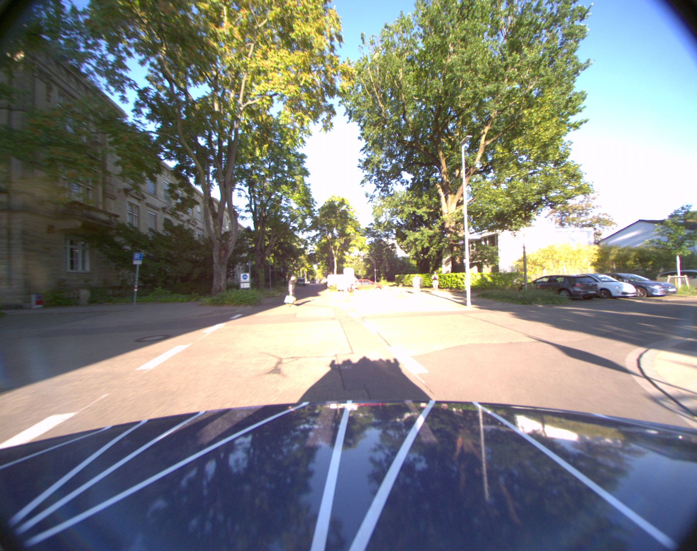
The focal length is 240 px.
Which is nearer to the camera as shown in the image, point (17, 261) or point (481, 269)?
point (17, 261)

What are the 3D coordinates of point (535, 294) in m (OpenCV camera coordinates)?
(10.31, 0.89, 13.61)

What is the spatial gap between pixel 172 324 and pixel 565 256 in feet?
90.3

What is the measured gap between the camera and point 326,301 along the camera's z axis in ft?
64.3

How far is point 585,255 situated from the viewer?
807 inches

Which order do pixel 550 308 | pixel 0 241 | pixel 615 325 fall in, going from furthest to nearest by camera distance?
pixel 0 241
pixel 550 308
pixel 615 325

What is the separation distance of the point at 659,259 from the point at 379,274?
4270 cm

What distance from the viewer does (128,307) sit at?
51.8ft

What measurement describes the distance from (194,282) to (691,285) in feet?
117

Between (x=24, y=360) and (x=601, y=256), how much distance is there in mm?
32952

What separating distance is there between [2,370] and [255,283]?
21028 mm

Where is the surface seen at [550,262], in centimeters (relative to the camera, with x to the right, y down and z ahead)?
(1669, -129, 2040)

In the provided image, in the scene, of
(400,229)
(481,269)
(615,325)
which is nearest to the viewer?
(615,325)

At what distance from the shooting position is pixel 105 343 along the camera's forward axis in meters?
6.95

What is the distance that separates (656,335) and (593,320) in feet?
6.90

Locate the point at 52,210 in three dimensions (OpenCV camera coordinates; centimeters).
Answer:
(-1975, -451, 1625)

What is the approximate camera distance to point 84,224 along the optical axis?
1790 cm

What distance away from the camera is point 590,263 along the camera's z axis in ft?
68.7

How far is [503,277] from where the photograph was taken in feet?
64.0

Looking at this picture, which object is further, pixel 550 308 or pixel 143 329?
pixel 550 308

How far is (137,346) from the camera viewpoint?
655 centimetres

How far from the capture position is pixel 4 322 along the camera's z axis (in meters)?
11.2

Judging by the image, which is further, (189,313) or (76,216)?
(76,216)
